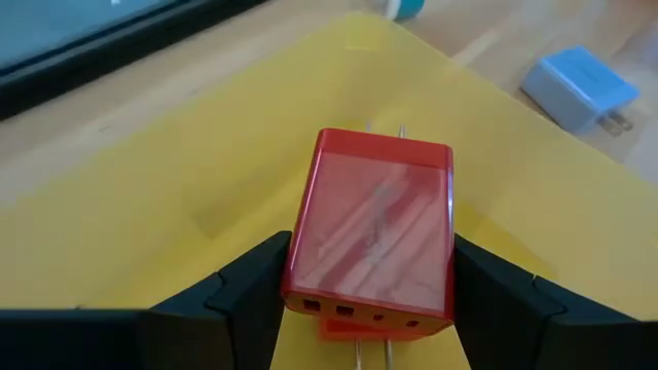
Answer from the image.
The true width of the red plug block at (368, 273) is 1.6 inches.
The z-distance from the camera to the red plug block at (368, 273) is 3.3 inches.
